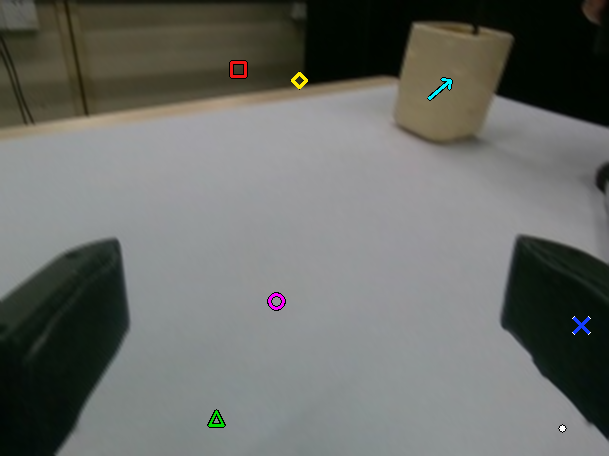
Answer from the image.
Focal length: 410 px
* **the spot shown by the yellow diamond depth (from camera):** 1901 mm
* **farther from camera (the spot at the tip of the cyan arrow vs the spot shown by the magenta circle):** The spot at the tip of the cyan arrow
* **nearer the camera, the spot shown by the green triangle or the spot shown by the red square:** The spot shown by the green triangle
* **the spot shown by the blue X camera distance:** 77 mm
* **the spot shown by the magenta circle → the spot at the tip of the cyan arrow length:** 310 mm
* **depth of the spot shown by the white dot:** 186 mm
